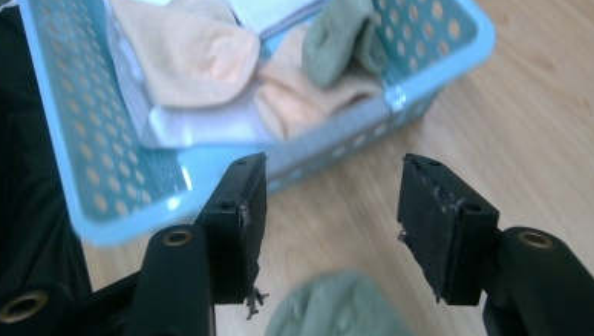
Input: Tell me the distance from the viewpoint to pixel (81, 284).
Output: Looks like 24.4cm.
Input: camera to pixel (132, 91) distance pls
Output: That's 24.9cm.
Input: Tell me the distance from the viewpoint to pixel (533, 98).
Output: Roughly 23.0cm from the viewpoint.
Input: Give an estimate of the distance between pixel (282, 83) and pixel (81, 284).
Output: About 20.6cm, straight-line.
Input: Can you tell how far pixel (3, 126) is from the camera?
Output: That's 29.1cm.
